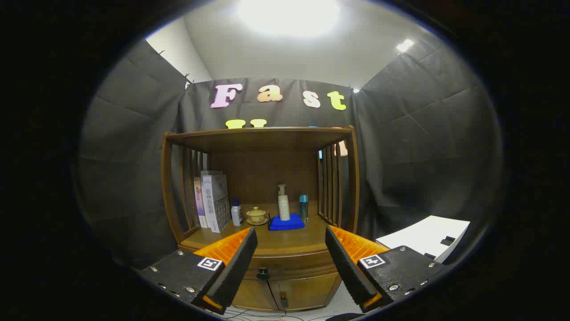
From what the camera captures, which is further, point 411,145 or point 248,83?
point 248,83

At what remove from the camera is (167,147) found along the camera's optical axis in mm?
310

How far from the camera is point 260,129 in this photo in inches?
13.53

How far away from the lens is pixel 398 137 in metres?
0.819

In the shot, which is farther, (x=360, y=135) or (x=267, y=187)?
(x=360, y=135)

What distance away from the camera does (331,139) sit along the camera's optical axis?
455mm

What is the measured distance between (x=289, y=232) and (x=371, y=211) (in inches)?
34.90

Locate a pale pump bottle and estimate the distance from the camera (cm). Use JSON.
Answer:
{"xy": [283, 203], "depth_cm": 59.4}

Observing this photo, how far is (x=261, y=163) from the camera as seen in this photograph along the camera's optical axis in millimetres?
681

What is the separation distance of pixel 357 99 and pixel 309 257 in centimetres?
160.1

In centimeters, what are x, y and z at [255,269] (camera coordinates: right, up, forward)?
(-10.0, -34.5, 31.3)

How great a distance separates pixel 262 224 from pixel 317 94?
137.3 cm

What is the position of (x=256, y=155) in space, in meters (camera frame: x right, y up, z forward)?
(-0.157, 0.059, 0.680)

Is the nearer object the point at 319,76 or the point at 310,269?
the point at 310,269

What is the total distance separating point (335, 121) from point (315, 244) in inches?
47.72

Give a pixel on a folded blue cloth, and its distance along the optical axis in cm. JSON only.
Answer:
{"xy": [286, 222], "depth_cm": 54.5}

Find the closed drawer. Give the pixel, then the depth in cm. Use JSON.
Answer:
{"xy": [291, 265], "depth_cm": 31.8}

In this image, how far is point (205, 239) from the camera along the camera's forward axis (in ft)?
1.236

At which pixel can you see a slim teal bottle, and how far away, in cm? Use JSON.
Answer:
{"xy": [304, 207], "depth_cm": 59.1}

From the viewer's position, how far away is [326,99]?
4.239ft

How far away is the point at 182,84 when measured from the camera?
3.074ft

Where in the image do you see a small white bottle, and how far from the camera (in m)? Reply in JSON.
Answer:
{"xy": [236, 213], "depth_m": 0.522}

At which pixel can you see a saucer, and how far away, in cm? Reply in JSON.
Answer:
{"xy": [255, 224], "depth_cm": 53.7}
